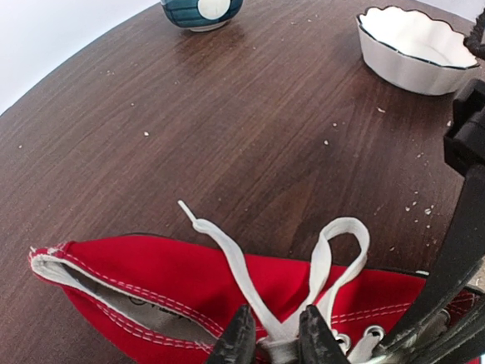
TCP approach distance the white scalloped bowl @ (428,51)	25.7 cm
the blue-and-white bowl @ (198,3) offset from the fingertips along pointing direction	27.3 cm
the white scalloped bowl @ (428,51) vert. offset from the gripper's centerline, wrist cam	Up 10.4 cm
side shift to align with the blue-and-white bowl @ (198,3)	Left 9.2 cm
